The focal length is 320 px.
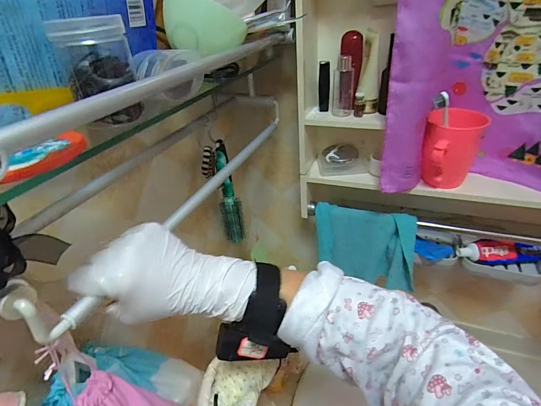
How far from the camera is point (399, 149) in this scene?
1.605 feet

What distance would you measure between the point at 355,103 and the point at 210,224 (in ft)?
1.181

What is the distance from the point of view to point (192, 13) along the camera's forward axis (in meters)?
0.348

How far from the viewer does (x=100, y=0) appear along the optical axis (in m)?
0.264

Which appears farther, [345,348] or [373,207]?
[373,207]

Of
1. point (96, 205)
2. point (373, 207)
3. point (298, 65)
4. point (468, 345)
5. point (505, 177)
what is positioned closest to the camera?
point (468, 345)

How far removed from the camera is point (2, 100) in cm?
24.3

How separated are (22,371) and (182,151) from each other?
35.4cm

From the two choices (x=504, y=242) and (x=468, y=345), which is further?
(x=504, y=242)

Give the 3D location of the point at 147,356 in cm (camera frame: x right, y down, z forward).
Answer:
(-16.2, 20.3, 42.1)

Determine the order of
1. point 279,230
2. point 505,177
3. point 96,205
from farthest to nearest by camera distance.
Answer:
point 279,230 > point 505,177 > point 96,205

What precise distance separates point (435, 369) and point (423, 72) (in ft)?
1.174

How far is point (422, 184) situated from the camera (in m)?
0.551

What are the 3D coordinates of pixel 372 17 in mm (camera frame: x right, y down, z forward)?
(160, -292, 502)

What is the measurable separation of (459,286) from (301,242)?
0.400 m

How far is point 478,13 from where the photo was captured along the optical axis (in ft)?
1.448

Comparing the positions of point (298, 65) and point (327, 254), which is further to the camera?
point (327, 254)

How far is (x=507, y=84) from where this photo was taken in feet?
1.625

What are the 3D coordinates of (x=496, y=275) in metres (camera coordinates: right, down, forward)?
(0.404, 0.130, 0.569)

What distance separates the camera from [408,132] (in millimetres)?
475

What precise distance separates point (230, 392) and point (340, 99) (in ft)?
1.533

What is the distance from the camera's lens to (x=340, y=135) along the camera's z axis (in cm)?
63.1

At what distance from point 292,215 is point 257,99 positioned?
1.067 ft
